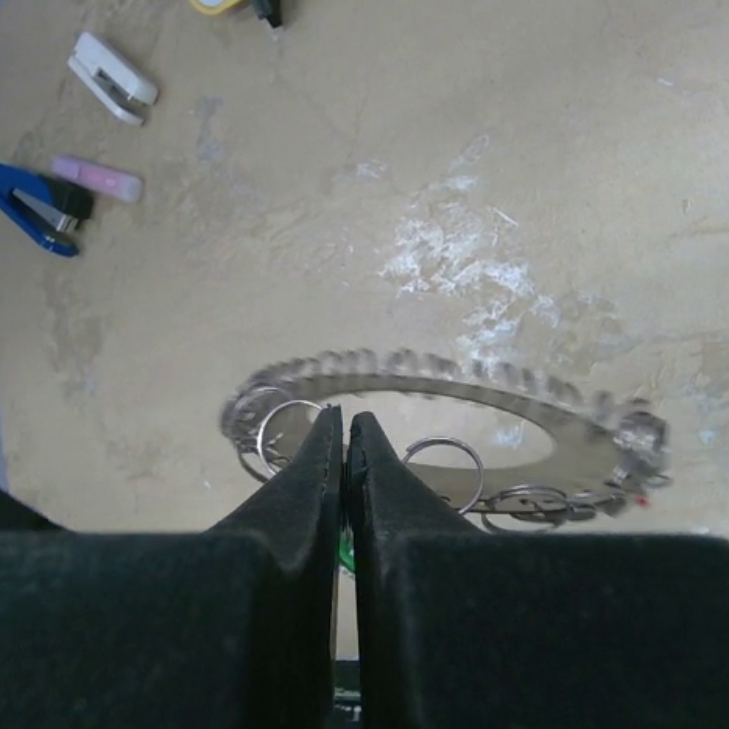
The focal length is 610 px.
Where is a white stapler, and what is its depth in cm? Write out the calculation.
Position in the image: (123, 91)
Endpoints: (74, 47), (146, 110)
Size in the image = sqrt((146 - 74)^2 + (110 - 47)^2) = 96 px
True size: about 9.0 cm
Depth = focal length * true size / size in the image = 610 * 9.0 / 96 = 57.2 cm
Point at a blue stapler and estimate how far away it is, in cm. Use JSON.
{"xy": [47, 207], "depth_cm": 59.3}
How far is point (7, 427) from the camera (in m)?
0.660
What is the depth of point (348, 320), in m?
0.450
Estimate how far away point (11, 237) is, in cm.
65.8
